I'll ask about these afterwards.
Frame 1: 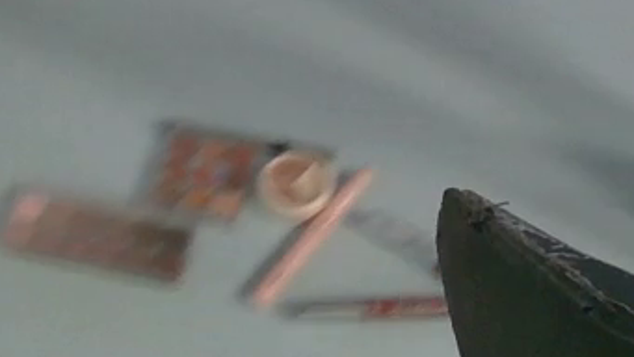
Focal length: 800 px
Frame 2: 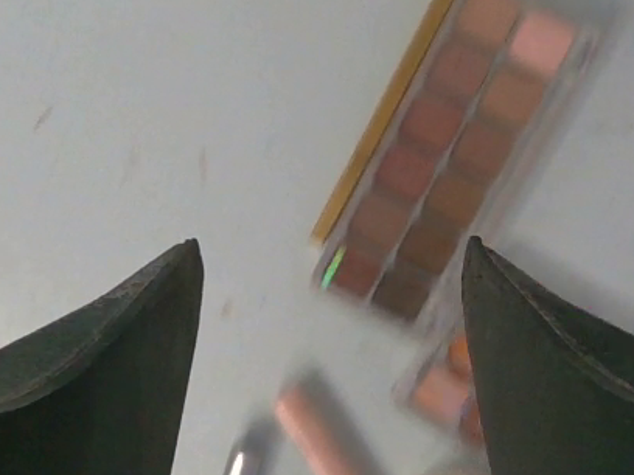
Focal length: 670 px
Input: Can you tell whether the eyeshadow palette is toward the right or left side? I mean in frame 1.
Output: left
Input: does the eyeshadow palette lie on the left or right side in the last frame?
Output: right
